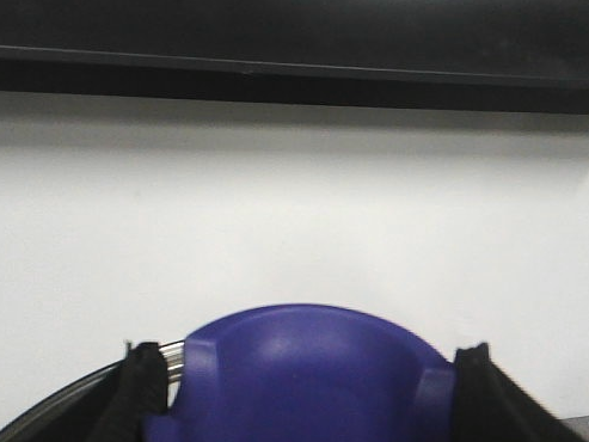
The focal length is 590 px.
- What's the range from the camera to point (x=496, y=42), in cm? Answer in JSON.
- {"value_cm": 36.3}
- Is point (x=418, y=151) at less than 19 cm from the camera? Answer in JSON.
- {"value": false}
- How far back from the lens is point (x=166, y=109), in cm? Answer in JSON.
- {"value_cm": 37.7}
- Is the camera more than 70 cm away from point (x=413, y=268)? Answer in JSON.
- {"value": false}
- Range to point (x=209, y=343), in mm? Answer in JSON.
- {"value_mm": 116}
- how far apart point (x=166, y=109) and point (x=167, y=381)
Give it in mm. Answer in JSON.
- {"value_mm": 290}
